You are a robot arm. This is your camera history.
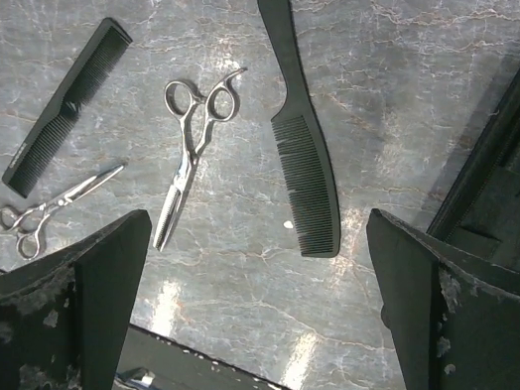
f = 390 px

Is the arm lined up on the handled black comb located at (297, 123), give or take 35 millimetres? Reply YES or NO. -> NO
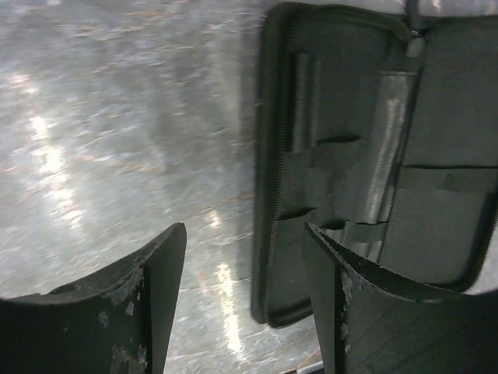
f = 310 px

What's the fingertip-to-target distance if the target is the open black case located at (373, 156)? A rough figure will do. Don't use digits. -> one hundred twenty-five millimetres
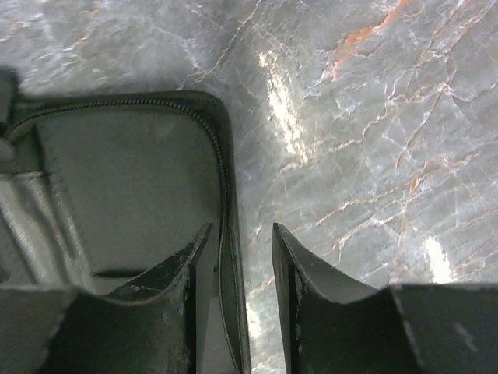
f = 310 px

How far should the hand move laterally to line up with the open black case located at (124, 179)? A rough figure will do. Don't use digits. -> sixty-two millimetres left
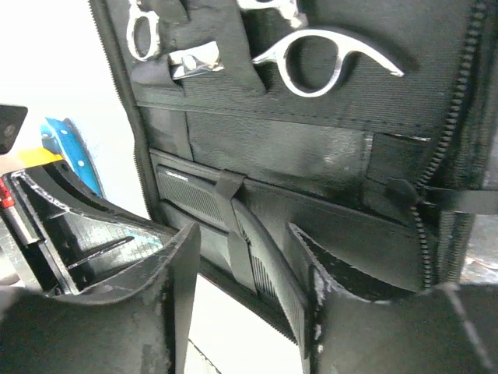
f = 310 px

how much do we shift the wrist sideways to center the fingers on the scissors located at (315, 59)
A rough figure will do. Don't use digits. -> twenty-six millimetres right
